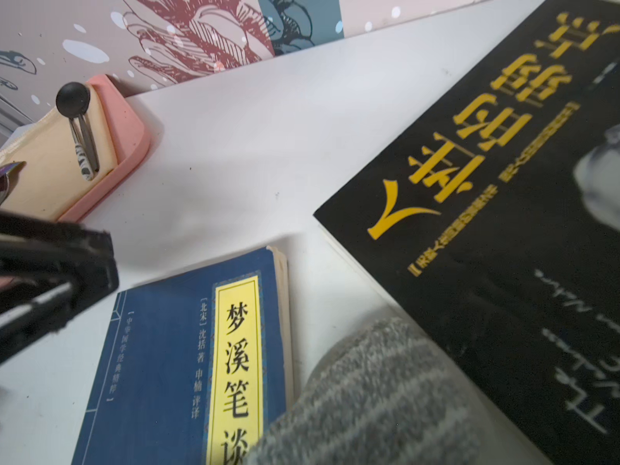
> Work out how far the black book @ (539, 201) is from the camera's viewpoint. No need to be exact. Reply in plain English.
Roughly 12cm.
> Work out how far pixel (209, 172) is from the camera's viewpoint. No need to be exact. Reply in plain English.
Roughly 22cm.
> Work out how far pixel (202, 400) is from the camera's viewpoint. No need to be exact. Reply in plain English.
Roughly 12cm.
> Work out how far pixel (58, 172) is from the camera's viewpoint. No need to be exact. Reply in plain English.
Roughly 29cm.
> Work out how far pixel (329, 249) is from the camera's viewpoint. No need to be exact. Reply in plain English.
Roughly 15cm.
> Work out how far pixel (301, 85) is from the camera's viewpoint. No need to be exact. Reply in plain English.
Roughly 23cm.
